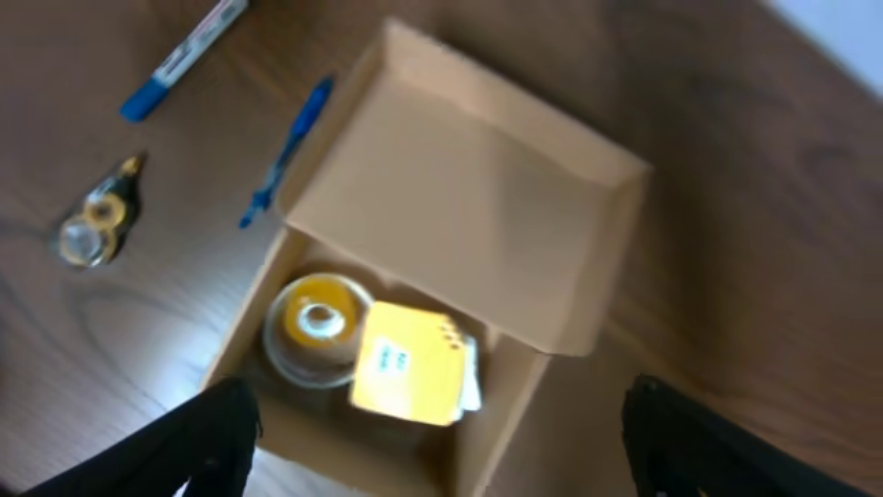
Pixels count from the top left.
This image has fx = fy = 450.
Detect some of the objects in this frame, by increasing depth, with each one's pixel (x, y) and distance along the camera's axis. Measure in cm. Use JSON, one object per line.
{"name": "cardboard box", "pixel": [429, 178], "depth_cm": 29.2}
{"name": "blue marker", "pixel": [171, 69], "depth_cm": 34.9}
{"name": "blue pen", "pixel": [304, 122], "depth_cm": 36.5}

